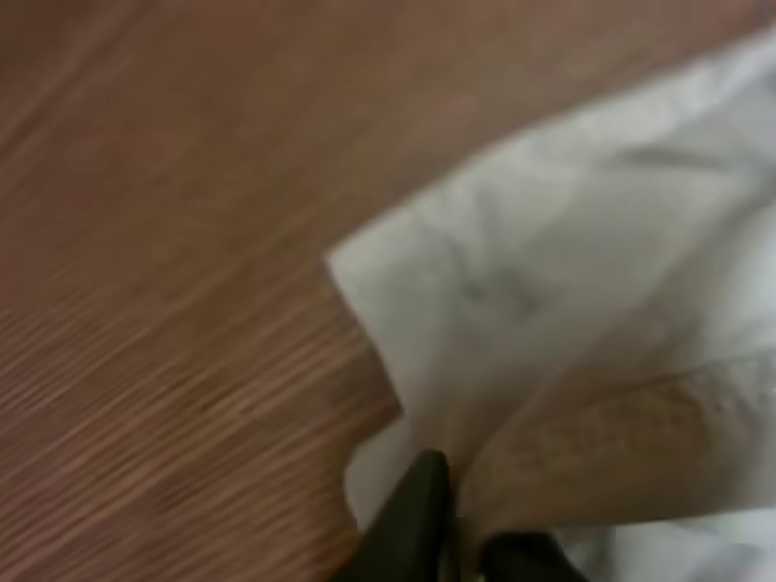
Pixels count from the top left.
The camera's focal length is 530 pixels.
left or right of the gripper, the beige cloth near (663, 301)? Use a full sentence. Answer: Relative to the end effector, the beige cloth near (663, 301) falls on the right.
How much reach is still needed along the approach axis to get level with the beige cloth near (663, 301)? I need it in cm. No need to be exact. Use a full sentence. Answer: Counting only the direction the gripper points, the beige cloth near (663, 301) is ahead of the jaw tips by 4 cm.
